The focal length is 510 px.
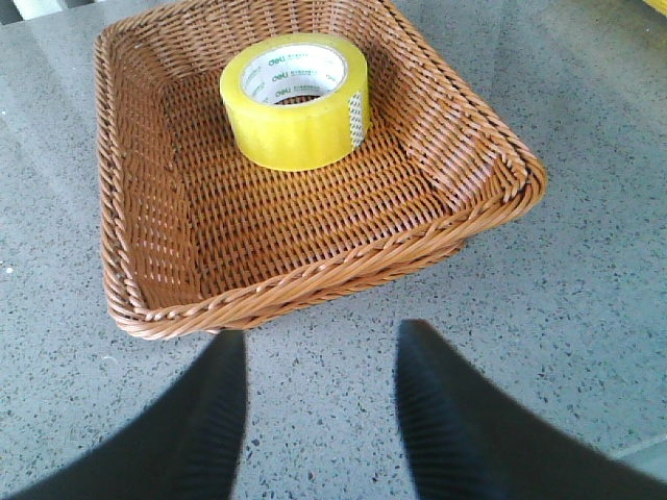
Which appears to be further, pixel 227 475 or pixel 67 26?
pixel 67 26

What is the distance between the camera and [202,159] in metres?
0.407

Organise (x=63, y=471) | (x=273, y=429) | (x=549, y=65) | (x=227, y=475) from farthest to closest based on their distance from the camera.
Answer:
(x=549, y=65)
(x=273, y=429)
(x=227, y=475)
(x=63, y=471)

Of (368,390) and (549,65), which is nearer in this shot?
(368,390)

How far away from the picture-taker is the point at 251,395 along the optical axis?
288 millimetres

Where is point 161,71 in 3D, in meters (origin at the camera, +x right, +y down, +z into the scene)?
(-0.160, -0.144, 0.477)

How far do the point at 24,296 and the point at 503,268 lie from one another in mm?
320

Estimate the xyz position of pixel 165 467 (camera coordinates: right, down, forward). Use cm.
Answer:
(-2.2, 3.1, 6.6)

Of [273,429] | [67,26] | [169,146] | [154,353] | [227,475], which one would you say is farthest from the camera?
[67,26]

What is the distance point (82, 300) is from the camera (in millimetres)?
343

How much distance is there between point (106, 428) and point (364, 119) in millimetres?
264

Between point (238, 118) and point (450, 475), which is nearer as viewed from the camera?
point (450, 475)

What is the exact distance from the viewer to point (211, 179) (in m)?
0.389

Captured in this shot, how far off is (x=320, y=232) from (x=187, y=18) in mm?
259

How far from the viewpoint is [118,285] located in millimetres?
261

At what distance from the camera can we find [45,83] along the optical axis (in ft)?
1.738

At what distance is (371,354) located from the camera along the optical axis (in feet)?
0.967

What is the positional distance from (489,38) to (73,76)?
421 millimetres

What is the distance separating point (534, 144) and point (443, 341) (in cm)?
32.9

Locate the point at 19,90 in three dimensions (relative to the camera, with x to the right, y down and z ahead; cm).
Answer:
(-32.2, -14.0, 52.7)

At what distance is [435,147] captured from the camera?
14.10 inches

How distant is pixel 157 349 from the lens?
0.312 m

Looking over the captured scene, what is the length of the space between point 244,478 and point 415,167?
9.05 inches
